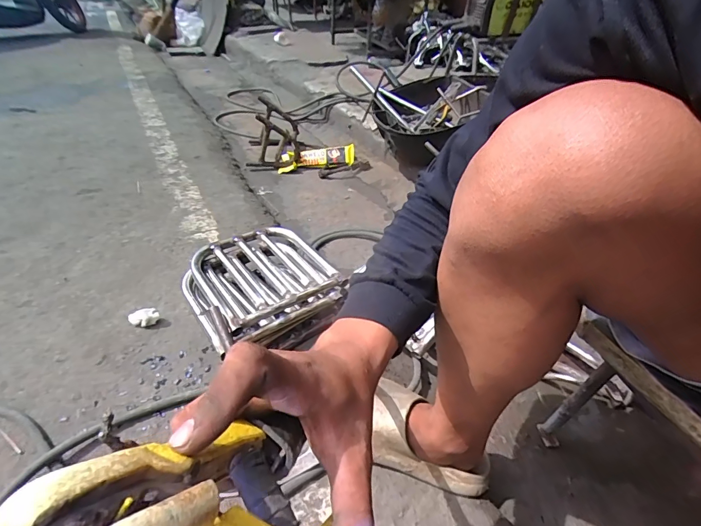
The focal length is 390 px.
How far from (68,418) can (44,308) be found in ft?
0.989

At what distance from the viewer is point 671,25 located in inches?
7.51

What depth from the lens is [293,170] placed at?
147.8 cm

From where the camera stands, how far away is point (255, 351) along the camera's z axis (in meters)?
0.181

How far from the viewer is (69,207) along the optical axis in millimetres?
1093

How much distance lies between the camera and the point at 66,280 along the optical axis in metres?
0.868

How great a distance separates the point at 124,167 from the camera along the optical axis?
4.321 ft

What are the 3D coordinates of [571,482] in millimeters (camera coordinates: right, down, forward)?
(361, 359, 631)

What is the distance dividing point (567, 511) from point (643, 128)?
63.4 cm

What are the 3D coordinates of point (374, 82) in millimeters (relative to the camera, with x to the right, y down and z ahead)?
(137, -1011, 2167)

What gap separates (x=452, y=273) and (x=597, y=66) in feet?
0.542

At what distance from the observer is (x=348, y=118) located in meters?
1.611

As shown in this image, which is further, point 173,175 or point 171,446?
point 173,175

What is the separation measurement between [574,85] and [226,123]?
185.2 cm

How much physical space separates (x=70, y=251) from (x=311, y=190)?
2.398 ft

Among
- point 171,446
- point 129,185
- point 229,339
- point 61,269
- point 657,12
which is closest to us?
point 171,446

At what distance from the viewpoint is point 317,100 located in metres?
1.806

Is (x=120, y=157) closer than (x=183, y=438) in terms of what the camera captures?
No

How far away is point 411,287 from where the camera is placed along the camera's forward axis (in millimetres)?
331

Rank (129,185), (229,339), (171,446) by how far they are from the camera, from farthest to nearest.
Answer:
(129,185)
(229,339)
(171,446)

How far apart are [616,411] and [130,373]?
35.46 inches

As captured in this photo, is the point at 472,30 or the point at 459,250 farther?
the point at 472,30

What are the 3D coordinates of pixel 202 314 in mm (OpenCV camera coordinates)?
(-262, 91, 683)
